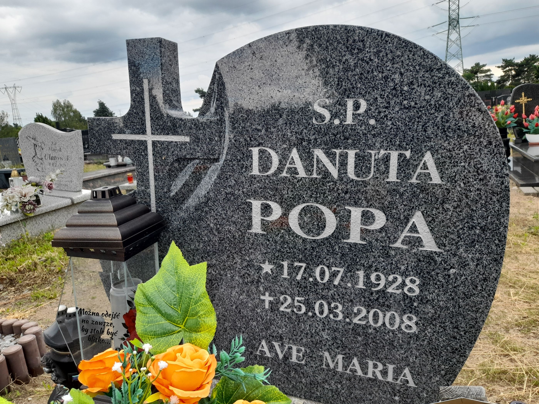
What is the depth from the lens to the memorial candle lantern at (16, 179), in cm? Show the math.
Edge pixels: (14, 168), (14, 187)
True size parallel to the image plane ≈ 17.9 cm
Apparent size = 187 - 168 = 19 px
Focal length ≈ 390 px
Depth = focal length × true size / apparent size = 390 × 17.9 / 19 = 367.4 cm
